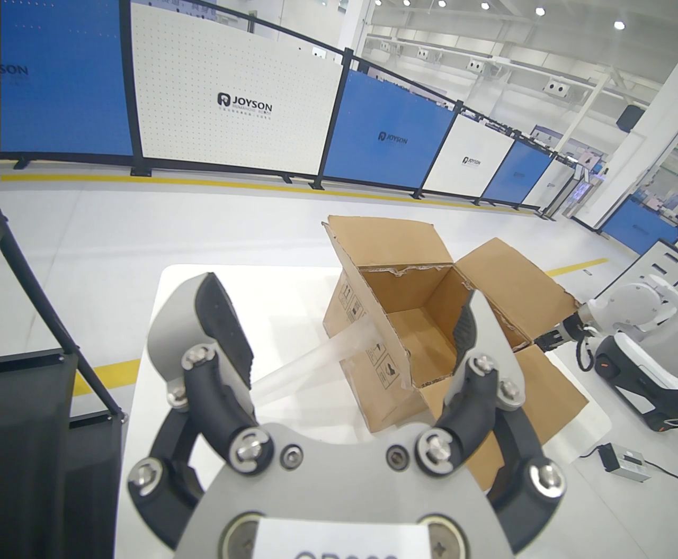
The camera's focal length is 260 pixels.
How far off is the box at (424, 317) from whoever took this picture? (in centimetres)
Approximately 65.8 cm
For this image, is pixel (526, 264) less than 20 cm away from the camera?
No
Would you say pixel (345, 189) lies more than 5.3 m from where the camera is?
No
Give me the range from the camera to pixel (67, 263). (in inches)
Approximately 44.8 in
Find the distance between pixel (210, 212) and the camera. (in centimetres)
Approximately 177.6 cm
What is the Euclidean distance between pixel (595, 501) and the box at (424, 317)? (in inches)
Approximately 57.1 in
